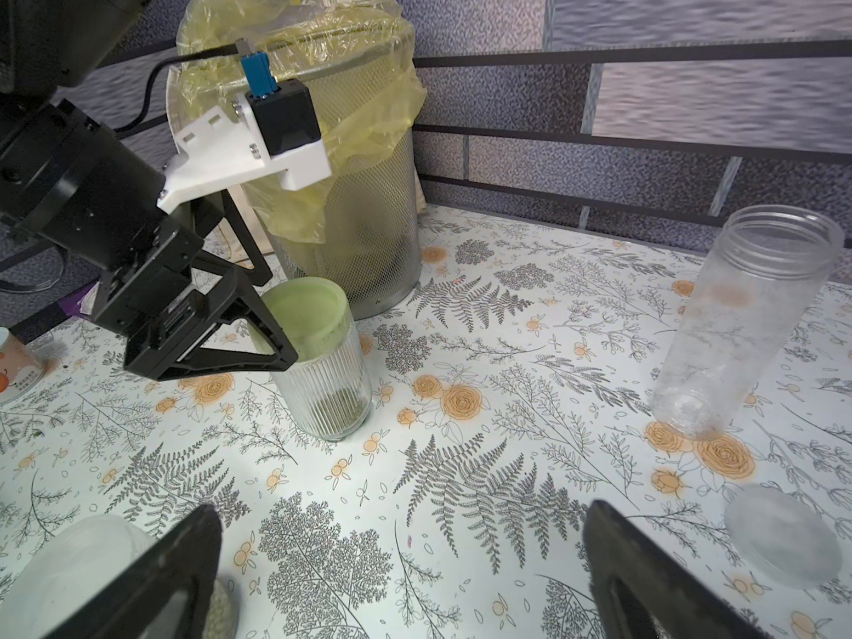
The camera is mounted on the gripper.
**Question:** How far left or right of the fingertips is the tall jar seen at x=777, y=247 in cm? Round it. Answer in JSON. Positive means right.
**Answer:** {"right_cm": 23}

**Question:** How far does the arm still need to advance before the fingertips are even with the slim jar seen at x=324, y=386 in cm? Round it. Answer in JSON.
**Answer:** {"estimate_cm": 18}

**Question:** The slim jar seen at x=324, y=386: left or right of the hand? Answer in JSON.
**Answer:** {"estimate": "left"}

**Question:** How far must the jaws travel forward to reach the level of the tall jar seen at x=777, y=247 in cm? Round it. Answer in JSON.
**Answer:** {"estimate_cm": 15}

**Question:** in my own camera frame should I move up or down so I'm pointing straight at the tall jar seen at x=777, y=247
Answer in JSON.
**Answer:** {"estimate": "up"}

